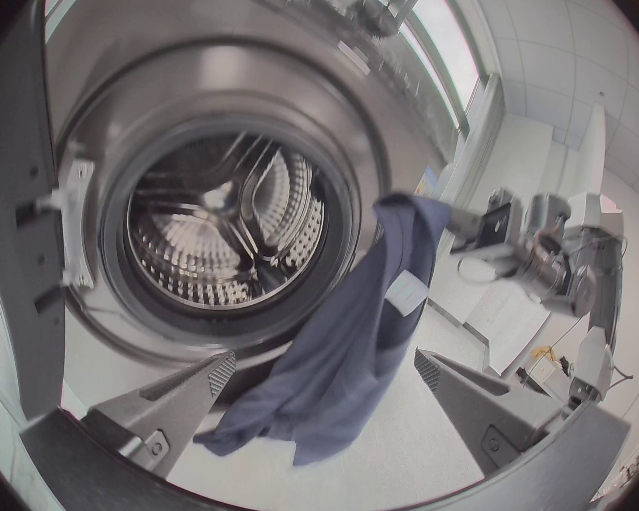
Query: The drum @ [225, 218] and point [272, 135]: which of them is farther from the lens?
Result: drum @ [225, 218]
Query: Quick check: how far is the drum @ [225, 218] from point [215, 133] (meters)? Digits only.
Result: 0.345
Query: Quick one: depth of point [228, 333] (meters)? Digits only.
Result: 0.274
